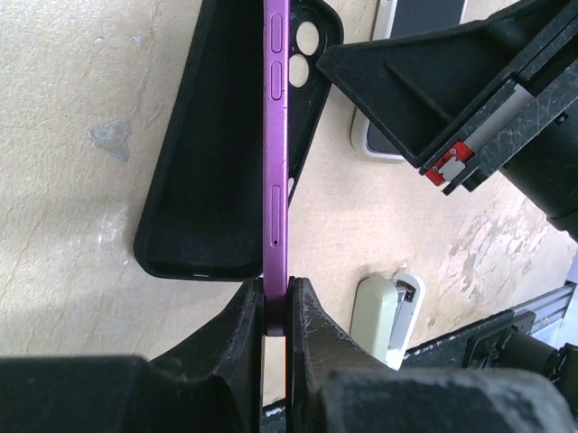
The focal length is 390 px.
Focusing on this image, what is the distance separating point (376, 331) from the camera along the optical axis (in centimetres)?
28.8

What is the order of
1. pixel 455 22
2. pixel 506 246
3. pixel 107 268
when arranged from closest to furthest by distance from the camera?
pixel 107 268, pixel 455 22, pixel 506 246

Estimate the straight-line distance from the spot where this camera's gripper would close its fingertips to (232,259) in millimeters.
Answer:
75

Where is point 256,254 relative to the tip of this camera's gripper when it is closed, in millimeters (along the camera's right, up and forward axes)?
(-16, 4, 78)

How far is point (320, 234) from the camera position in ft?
0.842

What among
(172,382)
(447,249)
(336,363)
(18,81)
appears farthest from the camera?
(447,249)

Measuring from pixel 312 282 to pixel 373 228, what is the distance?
0.207 ft

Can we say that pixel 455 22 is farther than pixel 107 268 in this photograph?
Yes

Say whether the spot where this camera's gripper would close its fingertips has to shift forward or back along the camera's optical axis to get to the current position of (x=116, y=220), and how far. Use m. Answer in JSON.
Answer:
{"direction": "forward", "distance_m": 0.026}

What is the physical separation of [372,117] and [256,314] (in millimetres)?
117

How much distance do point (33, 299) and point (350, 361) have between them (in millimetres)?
148

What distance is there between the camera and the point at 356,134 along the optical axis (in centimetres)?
24.0

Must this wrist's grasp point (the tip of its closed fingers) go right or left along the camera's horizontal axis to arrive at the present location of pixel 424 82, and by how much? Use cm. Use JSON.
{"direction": "right", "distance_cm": 6.4}

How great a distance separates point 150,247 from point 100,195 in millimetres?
34

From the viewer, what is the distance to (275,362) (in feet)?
0.879

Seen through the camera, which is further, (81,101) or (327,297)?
(327,297)

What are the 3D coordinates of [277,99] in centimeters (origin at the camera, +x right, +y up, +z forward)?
(-0.3, 3.6, 12.1)

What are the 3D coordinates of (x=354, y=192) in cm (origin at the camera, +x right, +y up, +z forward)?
(4.5, 1.6, 26.4)

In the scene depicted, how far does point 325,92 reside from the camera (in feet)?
0.720

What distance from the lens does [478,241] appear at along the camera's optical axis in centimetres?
40.7

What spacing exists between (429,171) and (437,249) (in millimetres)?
215

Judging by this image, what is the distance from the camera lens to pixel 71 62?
14.7 cm

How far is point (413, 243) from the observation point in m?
0.329

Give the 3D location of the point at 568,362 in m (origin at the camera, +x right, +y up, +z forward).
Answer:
(0.336, -0.175, 0.450)

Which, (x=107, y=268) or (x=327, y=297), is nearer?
(x=107, y=268)

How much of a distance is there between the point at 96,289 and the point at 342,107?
6.51 inches

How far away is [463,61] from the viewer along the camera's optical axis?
6.45 inches
